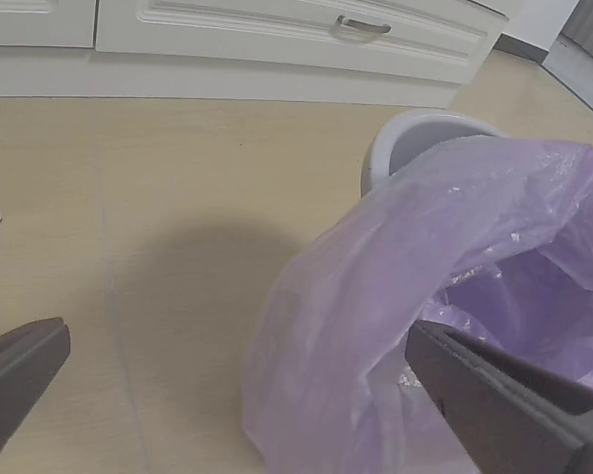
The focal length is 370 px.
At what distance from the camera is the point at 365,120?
0.680 meters

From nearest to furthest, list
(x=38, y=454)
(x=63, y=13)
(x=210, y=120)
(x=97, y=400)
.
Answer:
1. (x=38, y=454)
2. (x=97, y=400)
3. (x=63, y=13)
4. (x=210, y=120)

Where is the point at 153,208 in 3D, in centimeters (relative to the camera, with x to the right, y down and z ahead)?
(-15.6, -2.8, 39.1)

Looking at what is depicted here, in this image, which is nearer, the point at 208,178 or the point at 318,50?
the point at 208,178

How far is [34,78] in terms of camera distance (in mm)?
377

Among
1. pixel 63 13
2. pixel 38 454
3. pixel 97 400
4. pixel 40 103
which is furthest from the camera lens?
pixel 40 103

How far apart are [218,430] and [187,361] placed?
0.063m

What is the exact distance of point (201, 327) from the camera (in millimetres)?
341

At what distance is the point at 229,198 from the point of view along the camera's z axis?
1.453 feet

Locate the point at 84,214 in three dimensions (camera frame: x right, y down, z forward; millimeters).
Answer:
(-218, -16, 350)

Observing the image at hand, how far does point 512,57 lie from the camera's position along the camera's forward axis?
5.672 feet

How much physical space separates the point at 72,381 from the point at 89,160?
251 mm

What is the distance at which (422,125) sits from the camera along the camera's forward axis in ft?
0.700

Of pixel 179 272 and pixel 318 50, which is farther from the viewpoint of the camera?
pixel 318 50

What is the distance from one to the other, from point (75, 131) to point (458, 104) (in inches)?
35.89

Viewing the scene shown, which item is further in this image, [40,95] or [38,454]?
[40,95]

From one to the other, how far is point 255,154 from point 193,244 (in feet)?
0.588

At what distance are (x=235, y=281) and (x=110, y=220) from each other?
146 mm

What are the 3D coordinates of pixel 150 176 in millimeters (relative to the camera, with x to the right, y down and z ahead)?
(-171, -68, 414)

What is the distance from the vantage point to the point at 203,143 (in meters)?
0.481

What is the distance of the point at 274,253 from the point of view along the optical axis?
0.424 m

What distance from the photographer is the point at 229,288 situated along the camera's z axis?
0.376 meters

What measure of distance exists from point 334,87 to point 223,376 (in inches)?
20.29
